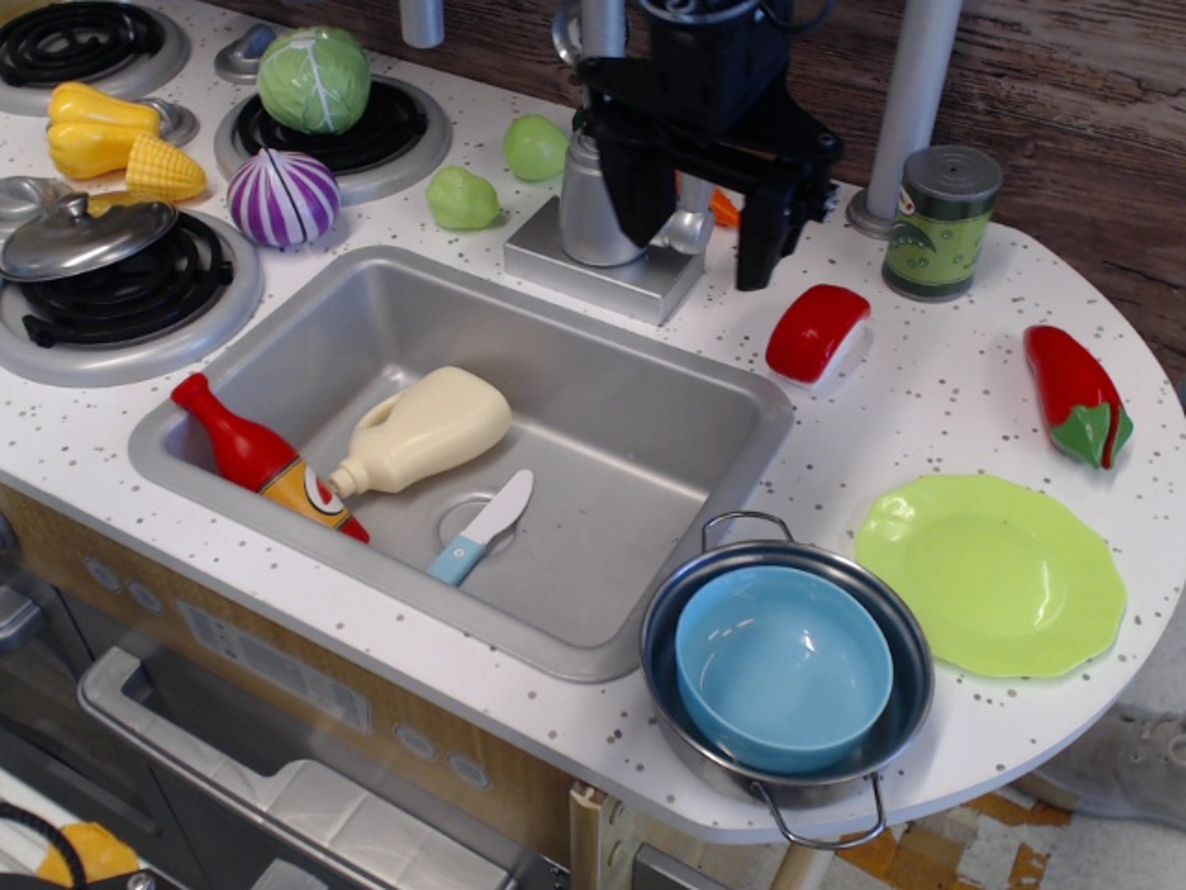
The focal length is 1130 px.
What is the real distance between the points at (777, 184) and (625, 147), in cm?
5.9
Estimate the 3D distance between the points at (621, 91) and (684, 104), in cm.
2.9
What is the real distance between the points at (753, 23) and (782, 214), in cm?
6.2
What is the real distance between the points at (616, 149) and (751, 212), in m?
0.056
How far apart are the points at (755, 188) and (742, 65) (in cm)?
4.1
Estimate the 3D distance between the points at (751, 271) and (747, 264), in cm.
0.3
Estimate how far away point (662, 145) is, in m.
0.402
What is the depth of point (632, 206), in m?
0.423
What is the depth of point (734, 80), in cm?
36.1
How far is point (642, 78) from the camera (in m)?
0.394
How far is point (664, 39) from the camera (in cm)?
35.7
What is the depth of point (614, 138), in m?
0.401
